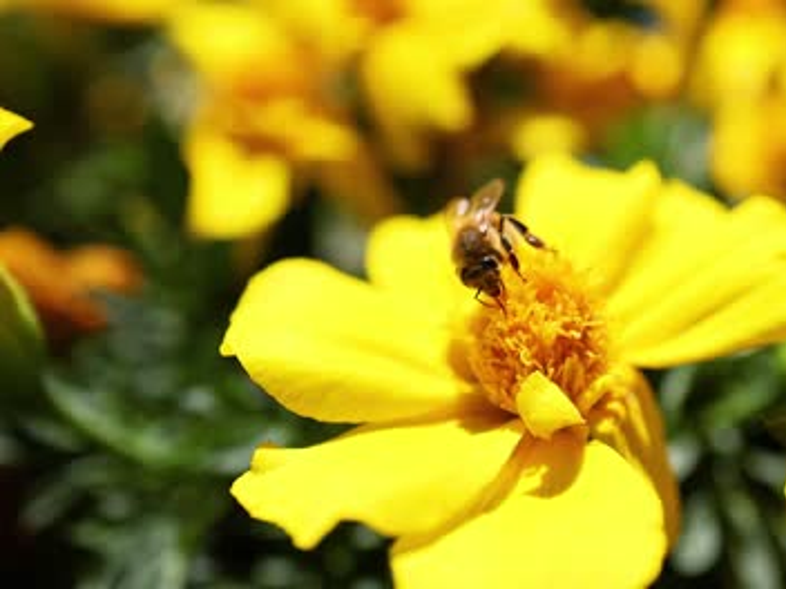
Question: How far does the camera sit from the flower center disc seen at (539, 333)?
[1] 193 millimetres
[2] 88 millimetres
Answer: 1

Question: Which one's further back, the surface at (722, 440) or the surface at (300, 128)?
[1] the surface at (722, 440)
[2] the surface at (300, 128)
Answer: 2

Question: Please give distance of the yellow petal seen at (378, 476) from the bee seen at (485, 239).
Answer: 26 millimetres

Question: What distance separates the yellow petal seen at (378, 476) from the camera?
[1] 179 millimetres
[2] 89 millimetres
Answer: 1

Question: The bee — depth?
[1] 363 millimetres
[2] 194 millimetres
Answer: 2

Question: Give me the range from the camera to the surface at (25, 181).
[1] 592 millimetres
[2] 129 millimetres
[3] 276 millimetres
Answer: 3

